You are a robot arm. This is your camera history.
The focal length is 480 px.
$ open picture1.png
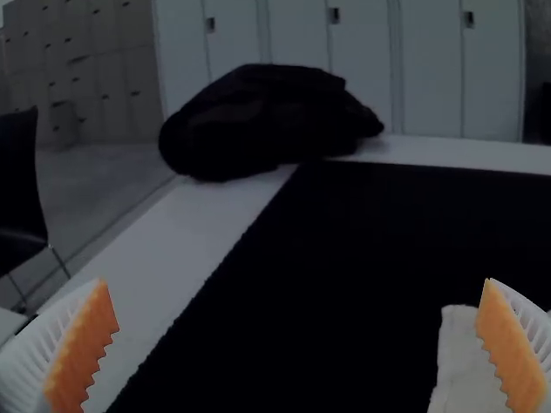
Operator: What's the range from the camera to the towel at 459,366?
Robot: roughly 1.2 ft
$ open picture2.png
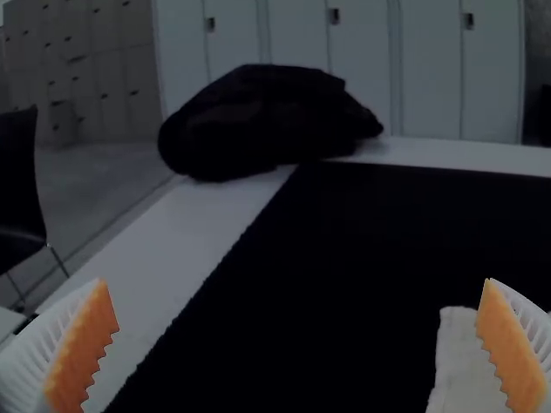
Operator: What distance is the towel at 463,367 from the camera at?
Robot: roughly 1.2 ft
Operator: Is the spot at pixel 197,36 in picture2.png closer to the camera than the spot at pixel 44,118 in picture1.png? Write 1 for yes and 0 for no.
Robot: 1
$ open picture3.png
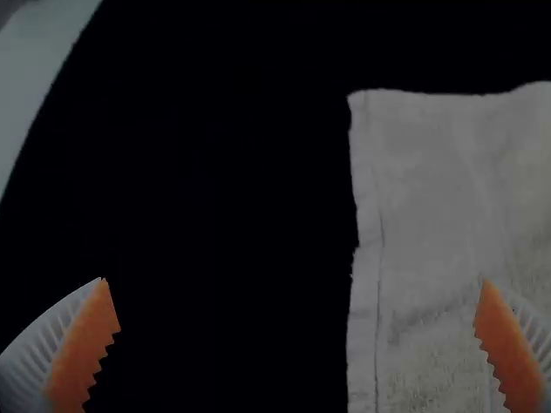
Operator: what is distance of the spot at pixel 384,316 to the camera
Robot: roughly 0.7 ft
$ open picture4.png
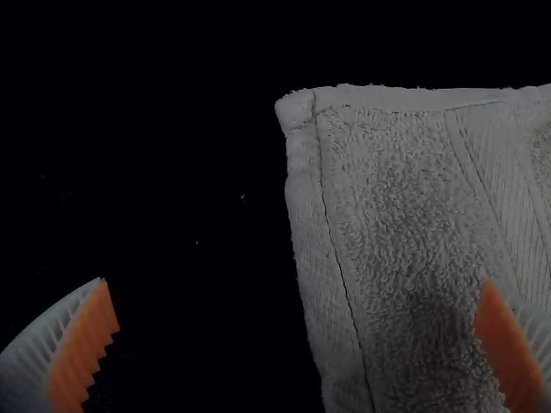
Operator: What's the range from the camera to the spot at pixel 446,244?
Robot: roughly 0.4 ft
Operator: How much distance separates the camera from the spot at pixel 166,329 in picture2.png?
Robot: roughly 1.5 ft
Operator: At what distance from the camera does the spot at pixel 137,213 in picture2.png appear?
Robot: roughly 9.4 ft
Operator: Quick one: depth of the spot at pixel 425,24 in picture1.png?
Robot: roughly 10.0 ft
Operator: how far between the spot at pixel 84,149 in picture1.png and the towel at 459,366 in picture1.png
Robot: roughly 15.4 ft
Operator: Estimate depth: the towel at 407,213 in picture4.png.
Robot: roughly 0.5 ft
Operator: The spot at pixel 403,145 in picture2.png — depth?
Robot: roughly 3.4 ft
